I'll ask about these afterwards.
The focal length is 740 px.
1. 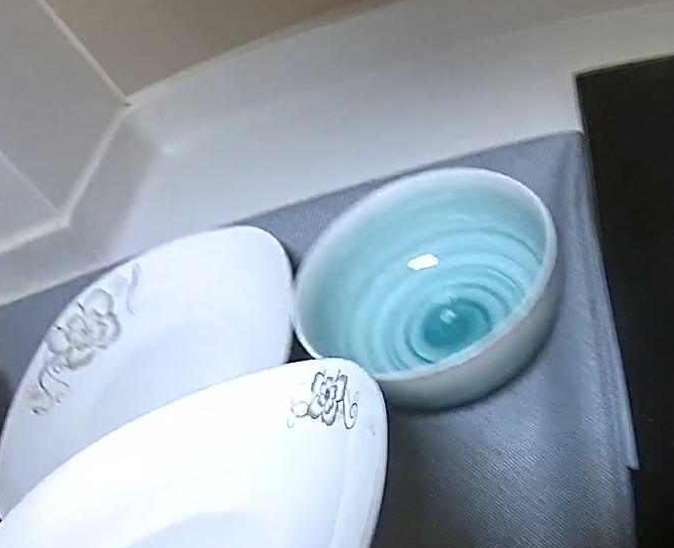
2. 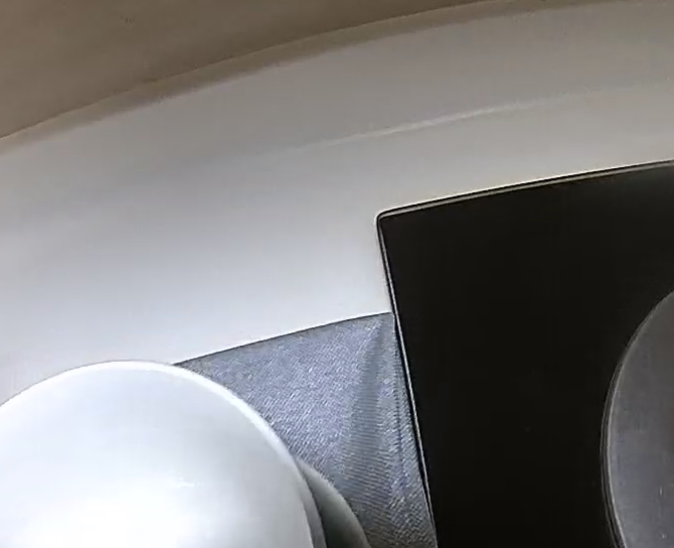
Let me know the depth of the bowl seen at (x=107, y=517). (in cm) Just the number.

17.3

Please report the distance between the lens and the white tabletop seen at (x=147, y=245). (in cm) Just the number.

36.6

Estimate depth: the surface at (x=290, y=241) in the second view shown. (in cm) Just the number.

34.0

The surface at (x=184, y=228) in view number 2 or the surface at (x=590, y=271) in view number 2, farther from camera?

surface at (x=184, y=228) in view number 2

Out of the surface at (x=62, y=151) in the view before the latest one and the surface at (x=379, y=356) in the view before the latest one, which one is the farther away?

surface at (x=62, y=151) in the view before the latest one

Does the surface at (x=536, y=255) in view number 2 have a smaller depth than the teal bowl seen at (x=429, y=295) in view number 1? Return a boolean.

true

